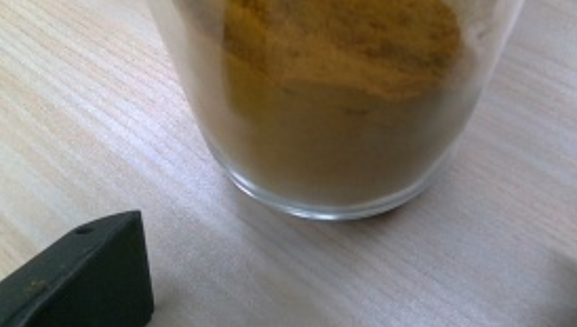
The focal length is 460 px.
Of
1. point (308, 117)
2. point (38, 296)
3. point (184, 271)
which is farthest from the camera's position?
point (184, 271)

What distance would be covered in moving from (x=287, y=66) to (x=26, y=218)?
113mm

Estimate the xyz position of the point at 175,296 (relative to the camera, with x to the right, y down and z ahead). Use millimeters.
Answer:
(-33, 40, 138)

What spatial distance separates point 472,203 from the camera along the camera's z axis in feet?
0.467

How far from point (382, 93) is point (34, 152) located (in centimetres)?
13.1

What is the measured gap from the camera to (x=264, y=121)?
0.359 ft

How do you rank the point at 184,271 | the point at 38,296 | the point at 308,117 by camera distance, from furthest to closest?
the point at 184,271 → the point at 308,117 → the point at 38,296

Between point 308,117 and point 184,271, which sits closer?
point 308,117

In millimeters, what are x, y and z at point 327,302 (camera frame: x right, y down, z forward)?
(12, 41, 132)

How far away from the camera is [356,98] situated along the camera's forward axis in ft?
0.317

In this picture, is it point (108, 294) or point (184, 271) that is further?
point (184, 271)

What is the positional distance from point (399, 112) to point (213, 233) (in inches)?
2.90

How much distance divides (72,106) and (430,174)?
0.431ft

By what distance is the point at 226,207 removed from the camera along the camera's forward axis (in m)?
0.151

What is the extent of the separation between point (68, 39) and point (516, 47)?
0.582ft

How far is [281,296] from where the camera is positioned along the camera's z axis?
0.134 meters

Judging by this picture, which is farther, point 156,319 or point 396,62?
point 156,319

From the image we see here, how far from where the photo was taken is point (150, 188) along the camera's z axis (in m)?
0.157

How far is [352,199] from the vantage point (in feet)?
0.437

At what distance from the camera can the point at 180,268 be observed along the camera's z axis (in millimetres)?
142

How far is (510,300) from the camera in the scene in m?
0.126

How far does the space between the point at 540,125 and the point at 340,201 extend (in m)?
0.079

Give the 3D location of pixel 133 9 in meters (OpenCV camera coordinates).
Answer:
(-0.064, -0.063, 0.201)
